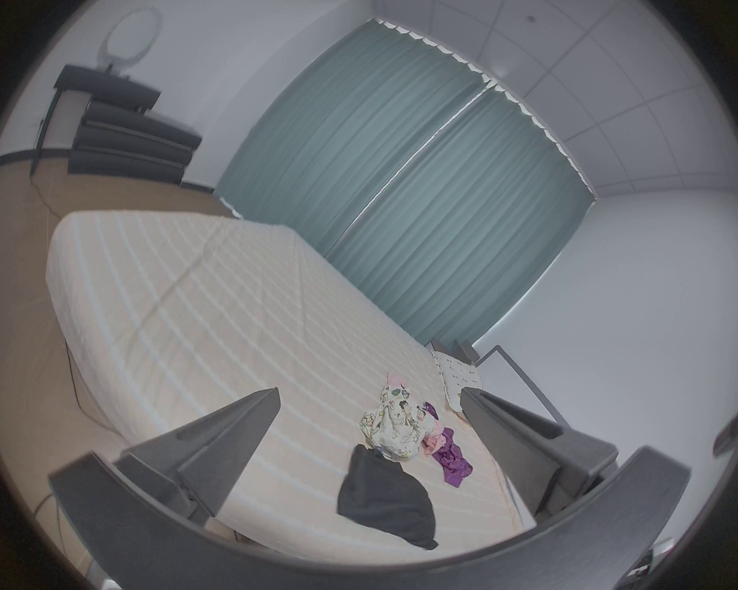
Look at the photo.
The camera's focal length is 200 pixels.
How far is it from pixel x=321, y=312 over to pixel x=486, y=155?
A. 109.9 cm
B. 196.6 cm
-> B.
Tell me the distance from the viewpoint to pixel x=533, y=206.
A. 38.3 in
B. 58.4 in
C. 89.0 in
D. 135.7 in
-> B.
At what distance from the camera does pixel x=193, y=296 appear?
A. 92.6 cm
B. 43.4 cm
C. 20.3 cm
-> B.
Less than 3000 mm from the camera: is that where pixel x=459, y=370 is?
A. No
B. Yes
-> B.
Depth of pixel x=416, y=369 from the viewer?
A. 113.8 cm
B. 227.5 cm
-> A.
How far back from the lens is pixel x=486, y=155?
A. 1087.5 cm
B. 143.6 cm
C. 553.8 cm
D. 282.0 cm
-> B.
